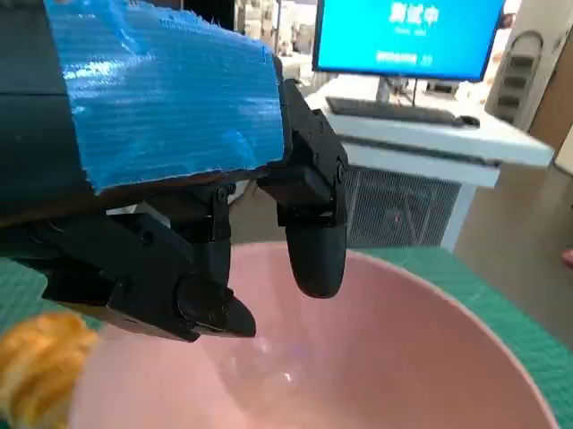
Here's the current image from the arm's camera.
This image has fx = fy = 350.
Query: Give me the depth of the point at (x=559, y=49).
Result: 339 cm
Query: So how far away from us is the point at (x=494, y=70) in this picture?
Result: 377 cm
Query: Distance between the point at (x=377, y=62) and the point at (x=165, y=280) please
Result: 111 cm
